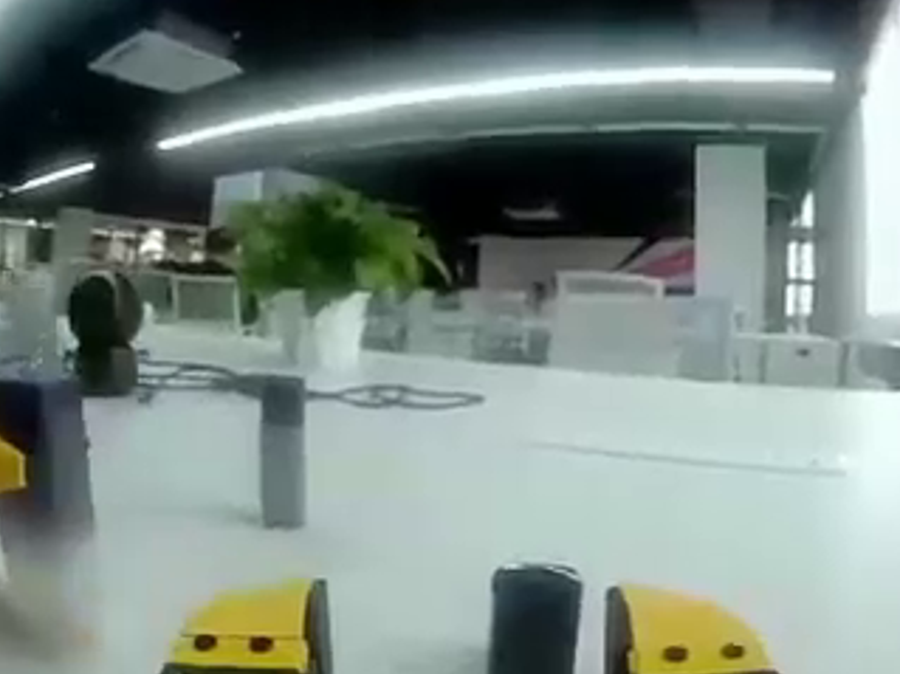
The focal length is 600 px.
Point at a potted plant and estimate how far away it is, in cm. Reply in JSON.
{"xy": [323, 249], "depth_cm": 89.5}
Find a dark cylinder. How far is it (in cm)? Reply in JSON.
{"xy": [534, 624], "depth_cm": 17.0}
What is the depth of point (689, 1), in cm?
284.0
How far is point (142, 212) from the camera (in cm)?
440.8
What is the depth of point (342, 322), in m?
0.964
